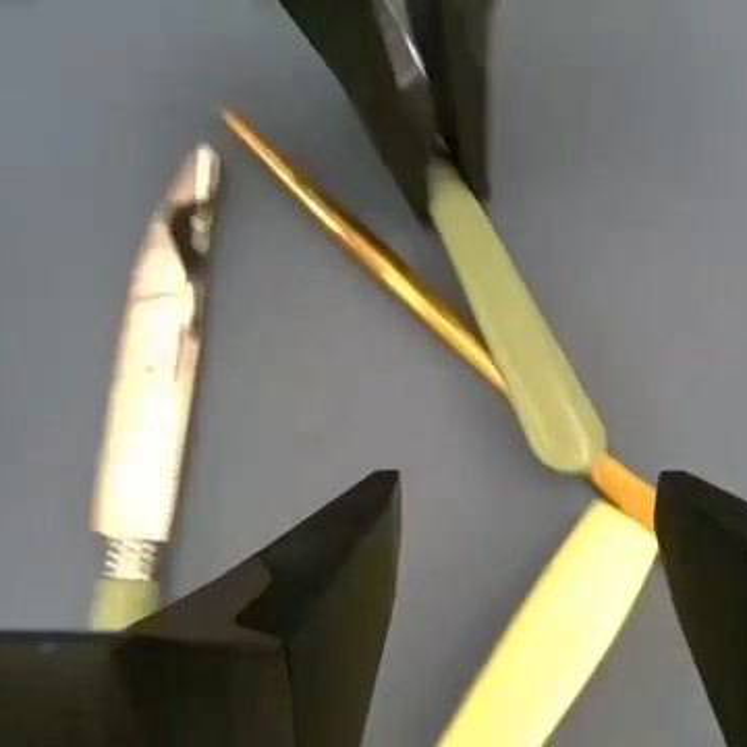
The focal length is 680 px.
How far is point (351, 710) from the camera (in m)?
0.078
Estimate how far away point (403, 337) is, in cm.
18.3
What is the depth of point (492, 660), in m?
0.146
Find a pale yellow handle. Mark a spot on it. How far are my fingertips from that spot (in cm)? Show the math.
Where the fingertips would meet: at (527, 499), depth ≈ 11.0 cm
Pale yellow handle: at (575, 609), depth ≈ 14.7 cm
Forward = object depth - fingertip depth = 14.7 - 11.0 = 3.7 cm
Right of the fingertips ≈ 1.4 cm
Down from the fingertips ≈ 3.1 cm
Distance = sqrt(forward^2 + right^2 + down^2) = sqrt(3.7^2 + 1.4^2 + 3.1^2) = 5.0 cm
